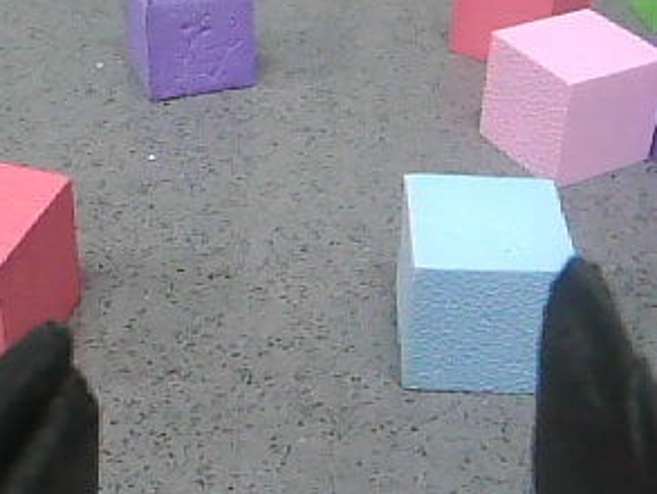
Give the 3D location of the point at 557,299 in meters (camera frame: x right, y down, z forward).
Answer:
(0.024, 0.006, 0.117)

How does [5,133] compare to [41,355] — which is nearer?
[41,355]

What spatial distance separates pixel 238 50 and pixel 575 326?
19.52 inches

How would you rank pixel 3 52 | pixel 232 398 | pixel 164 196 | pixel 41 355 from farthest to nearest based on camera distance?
pixel 3 52 > pixel 164 196 > pixel 232 398 > pixel 41 355

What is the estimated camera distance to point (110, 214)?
0.50 metres

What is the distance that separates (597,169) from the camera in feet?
1.77

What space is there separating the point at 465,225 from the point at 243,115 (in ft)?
0.69

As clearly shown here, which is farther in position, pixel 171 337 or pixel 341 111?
pixel 341 111

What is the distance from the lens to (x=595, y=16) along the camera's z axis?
1.808 ft

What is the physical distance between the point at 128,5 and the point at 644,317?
315 millimetres

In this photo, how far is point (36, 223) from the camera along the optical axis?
0.40m

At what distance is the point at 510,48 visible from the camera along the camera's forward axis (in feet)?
1.73

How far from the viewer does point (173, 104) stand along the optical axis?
1.924 feet

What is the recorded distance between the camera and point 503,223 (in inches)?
16.05

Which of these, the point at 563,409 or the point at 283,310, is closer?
the point at 563,409

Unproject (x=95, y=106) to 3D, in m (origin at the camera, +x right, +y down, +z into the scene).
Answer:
(-0.124, -0.074, 0.581)

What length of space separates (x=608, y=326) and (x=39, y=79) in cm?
54.1

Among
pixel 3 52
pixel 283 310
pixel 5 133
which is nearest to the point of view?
pixel 283 310

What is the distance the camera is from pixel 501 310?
0.40 meters

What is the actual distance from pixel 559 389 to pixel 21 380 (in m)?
0.05

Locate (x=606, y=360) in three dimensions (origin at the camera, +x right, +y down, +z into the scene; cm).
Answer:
(2.6, 1.1, 10.4)

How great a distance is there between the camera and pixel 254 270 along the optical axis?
1.559 feet

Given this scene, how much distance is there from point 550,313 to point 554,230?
0.29 metres
